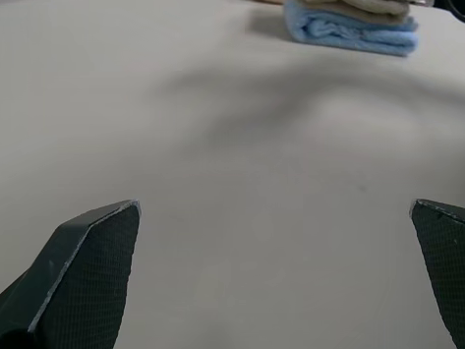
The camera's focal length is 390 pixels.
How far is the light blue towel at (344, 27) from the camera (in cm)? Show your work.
True size ≈ 15.7 cm
Edge pixels: (285, 18), (417, 40)
Size in pixels = sqrt((417 - 285)^2 + (40 - 18)^2) = 134 px
Distance from the camera = focal length * true size / size in pixels = 390 * 15.7 / 134 = 45.7 cm
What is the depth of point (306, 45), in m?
0.455
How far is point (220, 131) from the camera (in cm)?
27.2
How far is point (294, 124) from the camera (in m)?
0.292
